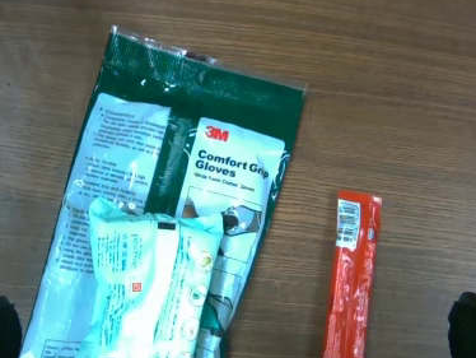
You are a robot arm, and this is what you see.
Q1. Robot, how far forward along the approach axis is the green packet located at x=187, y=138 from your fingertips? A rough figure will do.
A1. Looks like 18 cm.

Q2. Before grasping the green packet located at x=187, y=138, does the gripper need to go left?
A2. Yes

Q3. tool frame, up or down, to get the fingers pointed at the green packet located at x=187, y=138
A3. Go down.

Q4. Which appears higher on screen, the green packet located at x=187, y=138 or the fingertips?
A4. The green packet located at x=187, y=138 is higher in the image.

